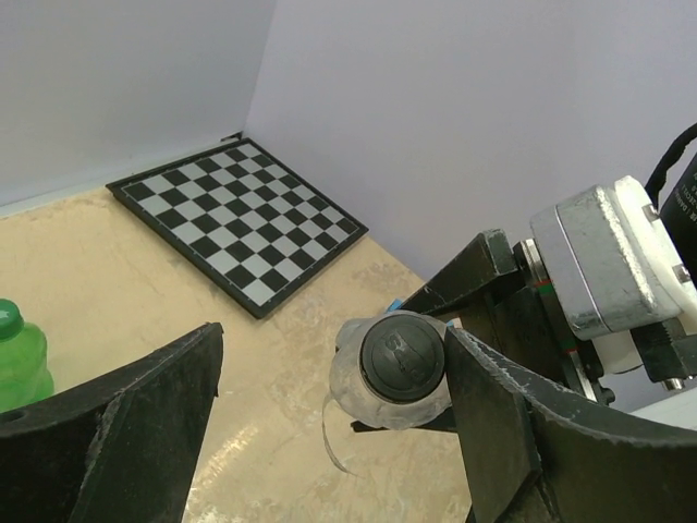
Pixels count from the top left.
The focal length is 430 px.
1. If every pixel's x is replaced by image width minus x, does the black cap at (403,354) then sit to the right or left of the green cap at (11,318)?
(A) right
(B) left
B
2. If this photo were printed as a transparency, would the green cap at (11,318) appear on the right or left when viewed face-down?
(A) left
(B) right
B
3. If this image were displayed normally, would the green bottle at (25,376) show up on the left or right half?
(A) right
(B) left
B
4. In the horizontal range covered by the green bottle at (25,376) and the black cap at (403,354), is the black cap at (403,354) at the left or right end?
(A) right
(B) left
A
